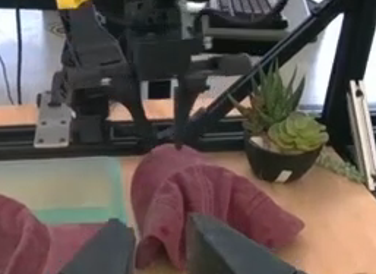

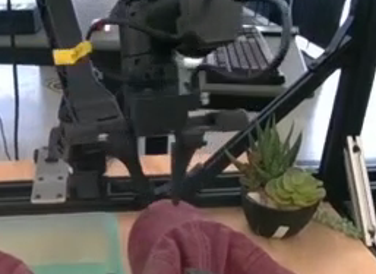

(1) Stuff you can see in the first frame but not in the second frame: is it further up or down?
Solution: down
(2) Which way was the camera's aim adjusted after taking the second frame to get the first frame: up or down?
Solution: down
